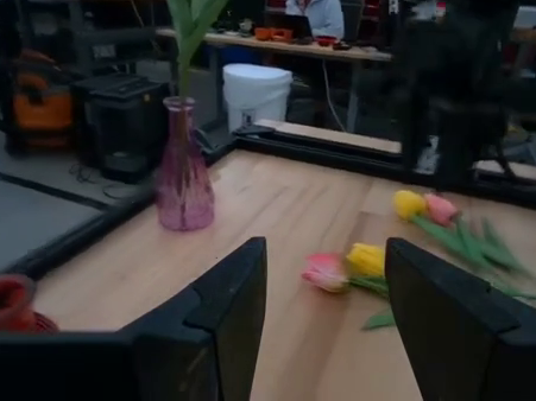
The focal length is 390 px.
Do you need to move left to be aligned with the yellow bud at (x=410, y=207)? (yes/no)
no
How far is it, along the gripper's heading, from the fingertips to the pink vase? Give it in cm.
30.9
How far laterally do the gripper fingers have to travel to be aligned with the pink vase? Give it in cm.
left: 13.7
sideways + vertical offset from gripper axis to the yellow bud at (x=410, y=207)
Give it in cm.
right: 13.2 / down: 12.9
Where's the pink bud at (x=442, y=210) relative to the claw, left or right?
right
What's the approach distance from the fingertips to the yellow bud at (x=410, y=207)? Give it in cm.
35.1
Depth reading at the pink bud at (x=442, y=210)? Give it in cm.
47.5
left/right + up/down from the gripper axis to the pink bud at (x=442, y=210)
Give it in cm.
right: 17.0 / down: 13.0
